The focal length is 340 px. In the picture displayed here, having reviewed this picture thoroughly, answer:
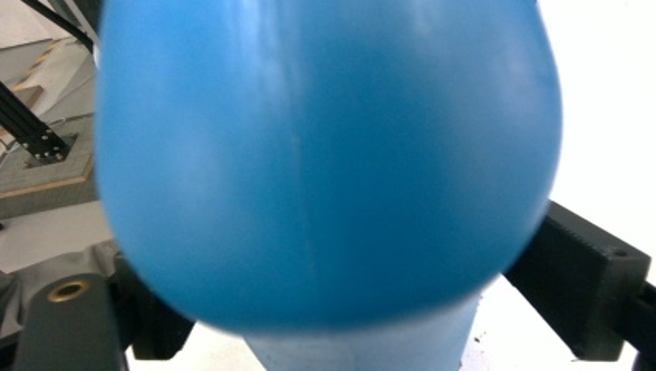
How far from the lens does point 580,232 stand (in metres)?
0.069

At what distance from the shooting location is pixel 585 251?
2.59 inches

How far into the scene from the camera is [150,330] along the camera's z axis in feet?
0.233

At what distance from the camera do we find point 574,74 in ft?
0.914

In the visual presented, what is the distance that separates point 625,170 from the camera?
21.1cm

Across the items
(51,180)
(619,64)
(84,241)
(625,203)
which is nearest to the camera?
(625,203)

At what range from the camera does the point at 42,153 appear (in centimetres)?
132.8

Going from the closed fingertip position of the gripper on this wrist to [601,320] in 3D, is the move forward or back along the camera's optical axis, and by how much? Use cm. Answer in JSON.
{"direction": "back", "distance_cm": 4.5}

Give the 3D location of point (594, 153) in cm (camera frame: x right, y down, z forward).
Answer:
(17.8, -2.1, 22.3)

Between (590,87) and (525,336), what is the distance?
0.217m

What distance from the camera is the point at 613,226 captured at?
0.617 feet

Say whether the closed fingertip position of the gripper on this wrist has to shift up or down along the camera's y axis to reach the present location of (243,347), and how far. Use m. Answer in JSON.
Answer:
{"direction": "down", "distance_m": 0.078}

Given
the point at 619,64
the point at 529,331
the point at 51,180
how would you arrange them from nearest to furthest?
the point at 529,331, the point at 619,64, the point at 51,180

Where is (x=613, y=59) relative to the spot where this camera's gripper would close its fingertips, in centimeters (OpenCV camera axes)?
(23.4, -11.4, 17.2)

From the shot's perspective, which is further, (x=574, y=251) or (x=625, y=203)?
(x=625, y=203)

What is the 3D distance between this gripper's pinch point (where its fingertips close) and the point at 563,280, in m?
0.060

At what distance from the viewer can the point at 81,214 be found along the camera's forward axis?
3.862 feet

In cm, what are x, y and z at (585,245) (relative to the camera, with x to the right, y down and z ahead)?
(5.1, 1.2, 6.6)

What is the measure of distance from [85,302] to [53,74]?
247.3 cm

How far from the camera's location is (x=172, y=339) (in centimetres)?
7.5

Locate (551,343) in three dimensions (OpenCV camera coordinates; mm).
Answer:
(104, 74, 155)

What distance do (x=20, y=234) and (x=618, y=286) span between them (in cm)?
156.9

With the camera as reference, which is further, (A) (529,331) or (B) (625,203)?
(B) (625,203)

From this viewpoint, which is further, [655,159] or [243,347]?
[655,159]

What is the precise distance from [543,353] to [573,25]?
0.323 metres

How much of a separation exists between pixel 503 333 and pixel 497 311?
0.010m
